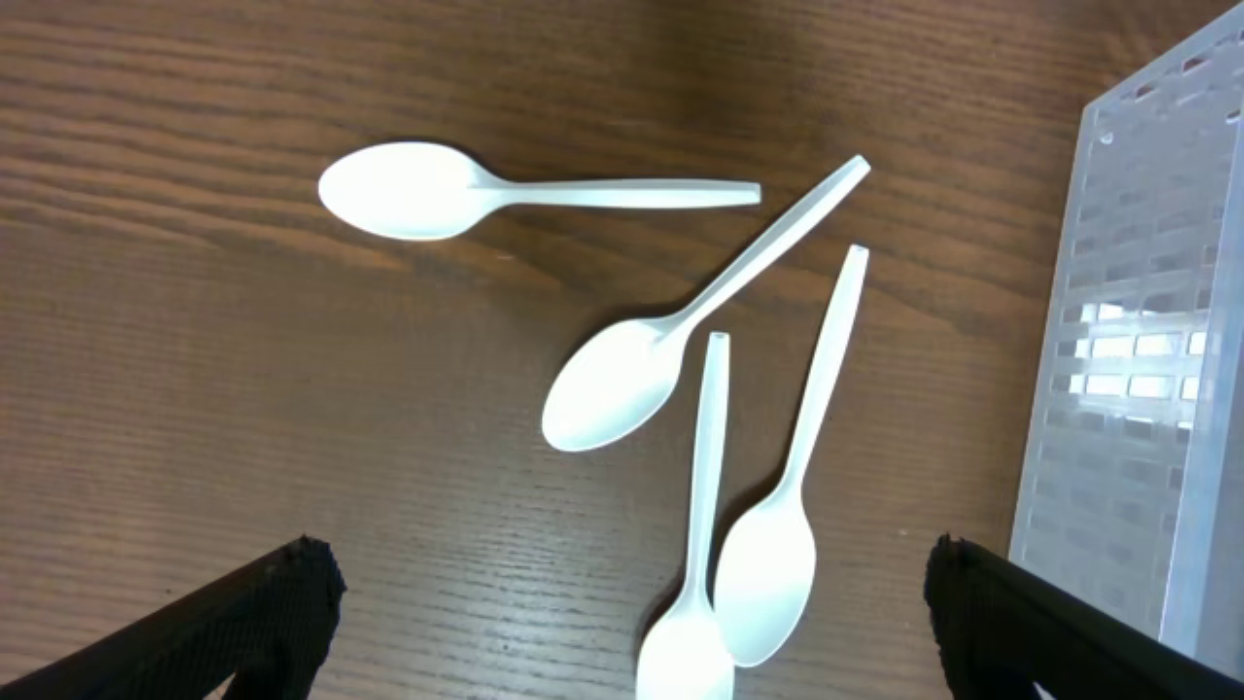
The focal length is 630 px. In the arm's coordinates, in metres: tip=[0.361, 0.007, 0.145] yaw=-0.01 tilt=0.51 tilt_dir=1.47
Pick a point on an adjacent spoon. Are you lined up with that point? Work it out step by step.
Adjacent spoon: pixel (766, 564)
Where the gripper would land: (604, 454)
Error right in the image: about 0.064 m
Error up in the image: about -0.042 m
Image right, in the arm's axes = (cos(yaw), sin(yaw)) = (cos(-0.01), sin(-0.01)) = (1.000, -0.010)
Image up, in the arm's axes = (-sin(yaw), cos(yaw)) = (0.010, 1.000)
Move = error right * image right + error up * image up = 0.064 * (1.000, -0.010) + (-0.042) * (0.010, 1.000) = (0.064, -0.043) m
Goal = tip + move = (0.361, 0.007) + (0.064, -0.043) = (0.425, -0.036) m
Length of the move = sqrt(0.064^2 + (-0.043)^2) = 0.077 m
Lined up (within 0.02 m)? 0.077 >= 0.02, so no
